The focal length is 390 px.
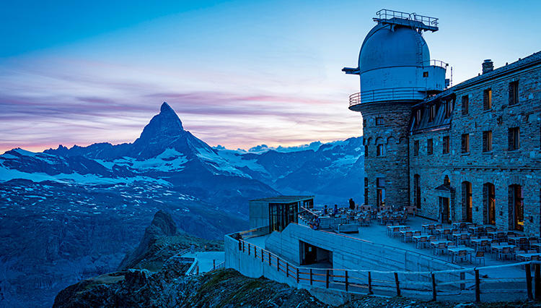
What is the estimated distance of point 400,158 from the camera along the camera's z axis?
36.8 meters

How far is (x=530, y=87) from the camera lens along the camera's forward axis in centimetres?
2117

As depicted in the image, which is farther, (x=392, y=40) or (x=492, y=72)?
(x=392, y=40)

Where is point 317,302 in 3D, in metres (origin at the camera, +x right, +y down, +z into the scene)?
(2.31, 7.35, 19.53)

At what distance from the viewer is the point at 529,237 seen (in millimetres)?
19969

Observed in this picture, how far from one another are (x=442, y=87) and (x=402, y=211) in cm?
1412

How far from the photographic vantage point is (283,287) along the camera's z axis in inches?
920

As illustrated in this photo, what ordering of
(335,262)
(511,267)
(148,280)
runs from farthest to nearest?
(148,280), (335,262), (511,267)

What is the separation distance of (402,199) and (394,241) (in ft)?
49.4

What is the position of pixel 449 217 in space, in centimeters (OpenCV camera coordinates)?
(1364, 486, 2998)

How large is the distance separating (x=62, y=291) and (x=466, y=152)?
2654 inches

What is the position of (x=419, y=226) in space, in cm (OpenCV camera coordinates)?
(1078, 525, 2852)

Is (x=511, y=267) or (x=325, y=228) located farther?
(x=325, y=228)

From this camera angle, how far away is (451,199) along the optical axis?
28938mm

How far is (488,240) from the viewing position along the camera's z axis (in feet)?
63.2

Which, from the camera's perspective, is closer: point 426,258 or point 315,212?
point 426,258

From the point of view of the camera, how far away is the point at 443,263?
16.2 metres

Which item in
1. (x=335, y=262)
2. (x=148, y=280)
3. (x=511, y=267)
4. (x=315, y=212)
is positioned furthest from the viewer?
(x=148, y=280)

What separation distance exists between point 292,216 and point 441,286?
2903 centimetres

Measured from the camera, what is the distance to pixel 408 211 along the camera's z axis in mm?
35188

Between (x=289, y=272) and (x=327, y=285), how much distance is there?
556 centimetres

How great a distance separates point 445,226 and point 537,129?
7637 mm

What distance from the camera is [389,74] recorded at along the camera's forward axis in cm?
3766
